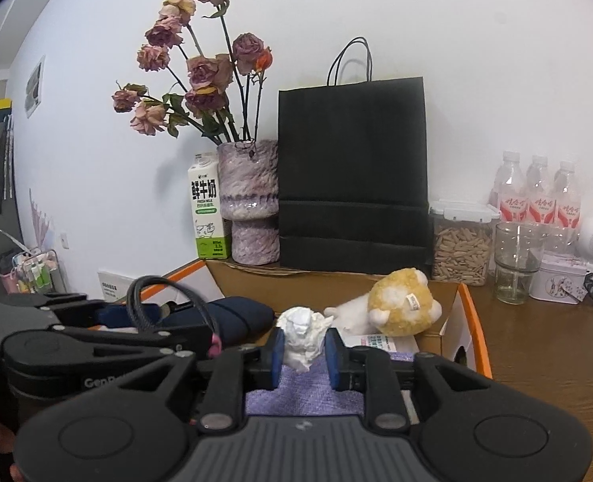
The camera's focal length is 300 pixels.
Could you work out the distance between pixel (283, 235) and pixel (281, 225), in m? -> Roughly 0.018 m
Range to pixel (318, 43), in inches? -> Roughly 20.5 in
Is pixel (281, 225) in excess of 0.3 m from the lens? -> Yes
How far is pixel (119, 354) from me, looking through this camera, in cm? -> Roughly 11.2 cm
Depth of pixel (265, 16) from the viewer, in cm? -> Roughly 54.2 cm
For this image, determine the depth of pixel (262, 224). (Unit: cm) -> Roughly 56.7 cm
